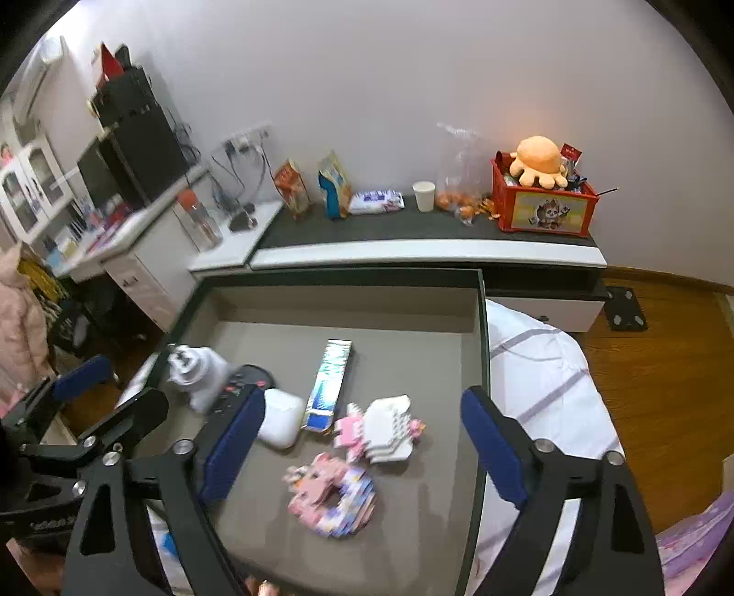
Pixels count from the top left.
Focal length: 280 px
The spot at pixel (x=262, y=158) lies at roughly 930 mm from the camera.
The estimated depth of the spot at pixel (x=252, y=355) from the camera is 264 mm.
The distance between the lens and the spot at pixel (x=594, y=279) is 675 mm.
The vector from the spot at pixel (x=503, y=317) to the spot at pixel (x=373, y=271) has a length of 126 mm.
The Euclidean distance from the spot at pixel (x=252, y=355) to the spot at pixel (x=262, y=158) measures 966 mm.
